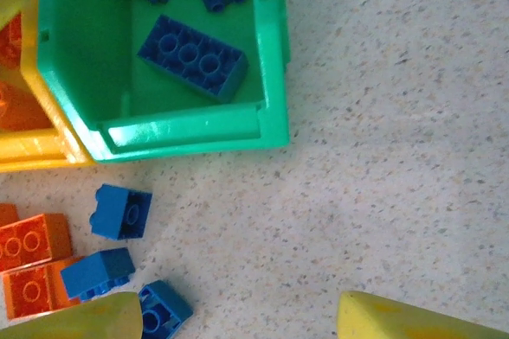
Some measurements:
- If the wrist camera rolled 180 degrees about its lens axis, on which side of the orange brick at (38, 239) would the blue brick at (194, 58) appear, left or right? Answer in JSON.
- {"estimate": "left"}
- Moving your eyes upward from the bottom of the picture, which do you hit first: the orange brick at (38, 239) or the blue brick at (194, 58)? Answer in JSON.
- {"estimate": "the orange brick"}
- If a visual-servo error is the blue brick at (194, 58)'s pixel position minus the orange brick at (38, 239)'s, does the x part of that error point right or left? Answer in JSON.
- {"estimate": "right"}
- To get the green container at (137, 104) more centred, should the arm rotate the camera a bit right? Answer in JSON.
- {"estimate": "no"}
